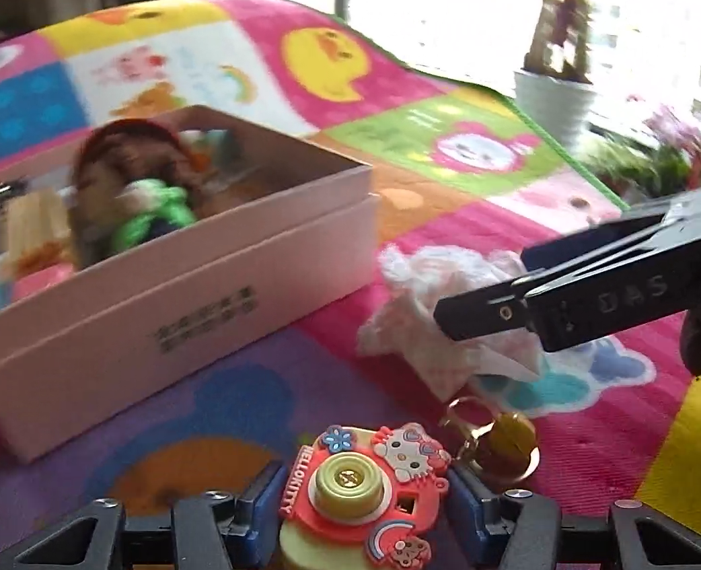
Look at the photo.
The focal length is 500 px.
Q: Give a pixel on an open pink box, and its distance along the optical axis in centimeters.
A: [173, 303], 19.3 centimeters
Q: Where along the depth axis is pixel [464, 246], counting from the camera?
A: Its depth is about 31.1 centimeters.
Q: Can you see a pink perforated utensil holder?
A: nope
Q: I'm trying to tell which is farther from the camera, pixel [634, 388] or pixel [632, 470].
A: Pixel [634, 388] is further.
Q: I wonder if pixel [667, 486] is further away from the camera than the potted plant at [554, 87].
A: nope
